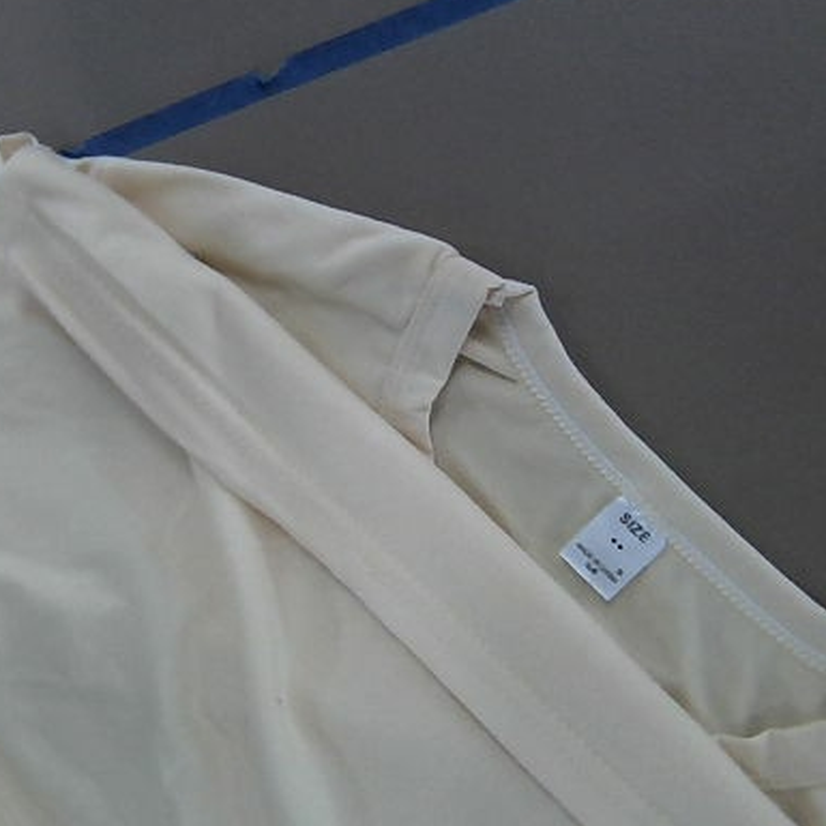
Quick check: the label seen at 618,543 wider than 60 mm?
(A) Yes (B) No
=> (B)
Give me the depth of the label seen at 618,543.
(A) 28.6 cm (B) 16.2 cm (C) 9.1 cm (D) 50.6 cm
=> (A)
